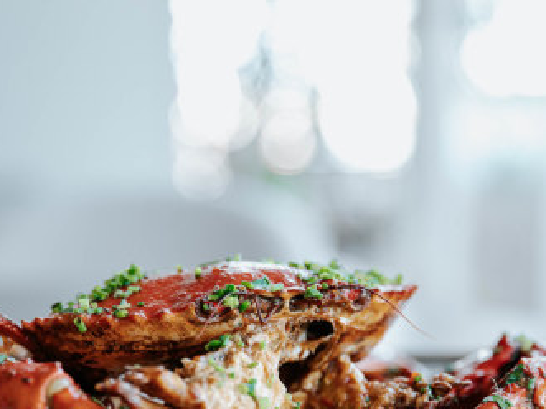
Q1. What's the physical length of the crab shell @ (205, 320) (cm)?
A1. The maximum extent of the crab shell @ (205, 320) is roughly 15.4 cm.

